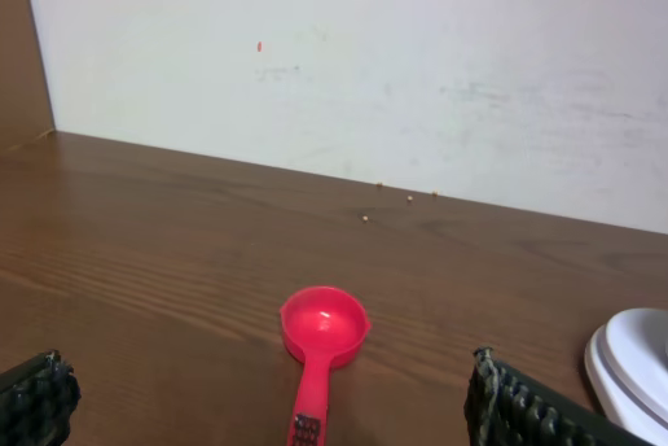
Which one is the hand closer to, the red measuring scoop or the scale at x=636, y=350? Answer in a sentence.

For the red measuring scoop versus the scale, the item nearer the tool tip is the red measuring scoop.

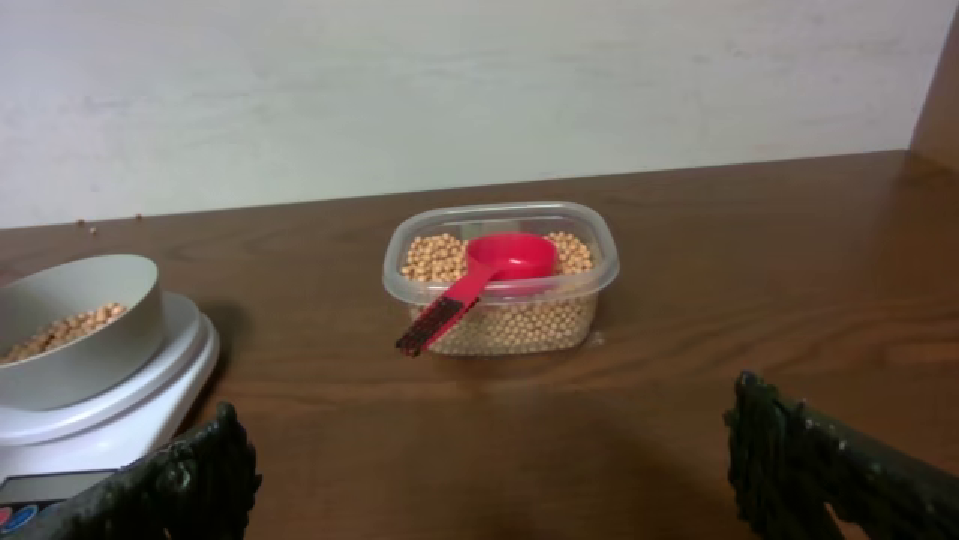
Which one is the hand closer to, the red scoop or the bowl at x=48, y=381? Answer in a sentence.

For the red scoop versus the bowl at x=48, y=381, the item nearer the tool tip is the red scoop.

